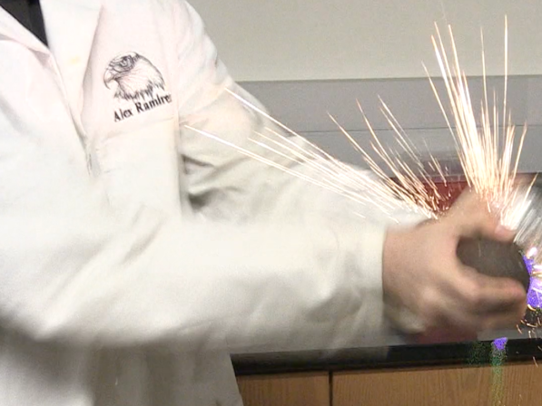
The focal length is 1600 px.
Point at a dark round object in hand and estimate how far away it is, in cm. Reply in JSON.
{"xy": [494, 259], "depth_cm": 134.5}
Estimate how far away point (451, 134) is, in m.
2.359
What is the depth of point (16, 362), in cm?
140.2
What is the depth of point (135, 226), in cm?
132.1
